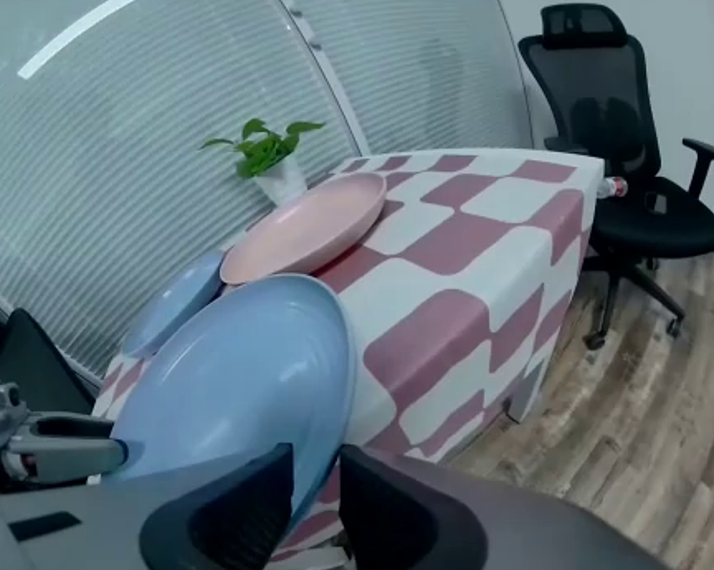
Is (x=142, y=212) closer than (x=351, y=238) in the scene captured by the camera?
No

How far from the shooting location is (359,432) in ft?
0.44

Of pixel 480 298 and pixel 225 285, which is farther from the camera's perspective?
pixel 225 285

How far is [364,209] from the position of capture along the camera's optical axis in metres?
0.33

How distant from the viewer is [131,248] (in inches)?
19.07

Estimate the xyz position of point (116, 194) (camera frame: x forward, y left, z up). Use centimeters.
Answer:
(42.8, 56.1, 24.7)

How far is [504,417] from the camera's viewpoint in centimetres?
73.5

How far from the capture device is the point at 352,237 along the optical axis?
0.26 meters

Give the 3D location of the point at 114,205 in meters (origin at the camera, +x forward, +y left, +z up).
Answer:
(0.432, 0.571, 0.220)

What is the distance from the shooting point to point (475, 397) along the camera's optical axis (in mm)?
218

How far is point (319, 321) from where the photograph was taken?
0.558 ft

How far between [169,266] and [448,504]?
2.419ft

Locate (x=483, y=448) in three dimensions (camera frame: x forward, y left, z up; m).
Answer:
(0.683, -0.433, -0.511)

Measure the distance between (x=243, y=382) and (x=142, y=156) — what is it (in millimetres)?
636

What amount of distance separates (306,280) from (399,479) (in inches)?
6.02

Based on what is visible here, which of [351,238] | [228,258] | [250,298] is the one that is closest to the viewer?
[250,298]

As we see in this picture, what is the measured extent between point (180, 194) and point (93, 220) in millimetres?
236

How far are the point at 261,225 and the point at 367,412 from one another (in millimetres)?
371

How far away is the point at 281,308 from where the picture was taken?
0.655 ft

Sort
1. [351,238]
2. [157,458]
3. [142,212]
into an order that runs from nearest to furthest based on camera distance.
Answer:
[157,458] < [351,238] < [142,212]

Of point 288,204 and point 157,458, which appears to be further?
point 288,204

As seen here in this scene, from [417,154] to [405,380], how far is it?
0.45 m

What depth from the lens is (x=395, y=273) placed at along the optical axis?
0.22 metres
